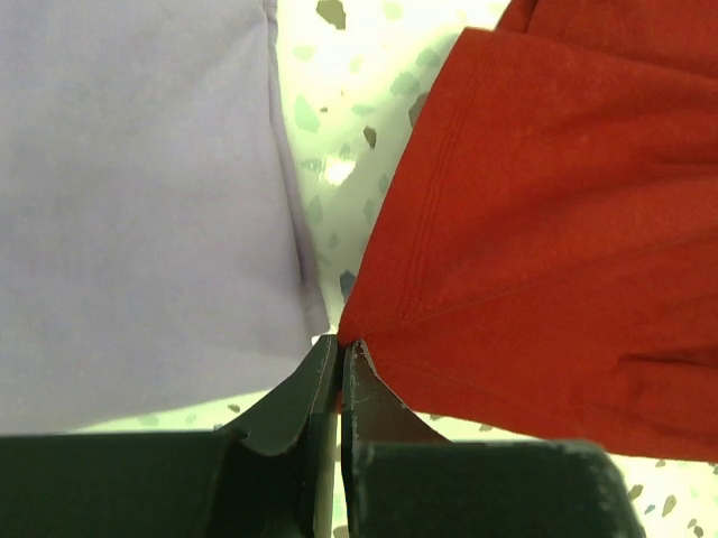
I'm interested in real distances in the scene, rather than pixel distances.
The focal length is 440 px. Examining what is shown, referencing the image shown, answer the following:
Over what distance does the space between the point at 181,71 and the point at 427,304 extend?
6.53 inches

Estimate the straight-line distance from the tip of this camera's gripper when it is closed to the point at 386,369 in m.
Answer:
0.09

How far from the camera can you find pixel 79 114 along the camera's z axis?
0.671ft

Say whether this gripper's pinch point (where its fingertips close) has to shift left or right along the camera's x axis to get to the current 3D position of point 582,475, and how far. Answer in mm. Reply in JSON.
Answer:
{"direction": "right", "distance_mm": 24}

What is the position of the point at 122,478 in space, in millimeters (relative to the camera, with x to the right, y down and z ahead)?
(-18, 15, 31)

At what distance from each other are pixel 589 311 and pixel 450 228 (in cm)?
12.1

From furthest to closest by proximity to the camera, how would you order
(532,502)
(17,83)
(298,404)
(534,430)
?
(534,430) > (17,83) > (298,404) > (532,502)

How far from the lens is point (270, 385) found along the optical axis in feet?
0.82

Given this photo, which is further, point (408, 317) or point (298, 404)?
point (408, 317)

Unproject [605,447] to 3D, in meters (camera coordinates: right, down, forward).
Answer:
(0.168, 0.123, 0.304)

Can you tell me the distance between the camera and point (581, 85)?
24.9cm

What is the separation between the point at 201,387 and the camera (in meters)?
0.24

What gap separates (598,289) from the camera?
10.83 inches

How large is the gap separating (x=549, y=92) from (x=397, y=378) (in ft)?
0.60

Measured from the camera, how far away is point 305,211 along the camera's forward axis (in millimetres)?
259

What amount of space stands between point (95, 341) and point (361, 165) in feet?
0.56

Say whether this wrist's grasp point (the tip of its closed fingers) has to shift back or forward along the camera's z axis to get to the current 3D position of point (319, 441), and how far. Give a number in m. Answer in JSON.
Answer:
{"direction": "back", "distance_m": 0.076}

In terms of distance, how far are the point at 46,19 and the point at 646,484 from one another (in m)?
0.49

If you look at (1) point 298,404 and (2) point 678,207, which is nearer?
(1) point 298,404

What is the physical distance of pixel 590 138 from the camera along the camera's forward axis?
0.827 ft

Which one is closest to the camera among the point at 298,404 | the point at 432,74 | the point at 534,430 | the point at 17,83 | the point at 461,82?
the point at 298,404

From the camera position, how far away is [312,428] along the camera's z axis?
0.247 ft

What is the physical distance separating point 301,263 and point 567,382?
19.2 cm

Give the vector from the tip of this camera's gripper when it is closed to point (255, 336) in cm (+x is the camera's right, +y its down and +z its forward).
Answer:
(-5.3, 1.1, 9.1)

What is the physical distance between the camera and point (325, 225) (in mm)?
262

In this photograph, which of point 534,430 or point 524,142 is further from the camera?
point 534,430

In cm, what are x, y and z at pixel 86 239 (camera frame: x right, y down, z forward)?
(-13.9, -1.7, 21.5)
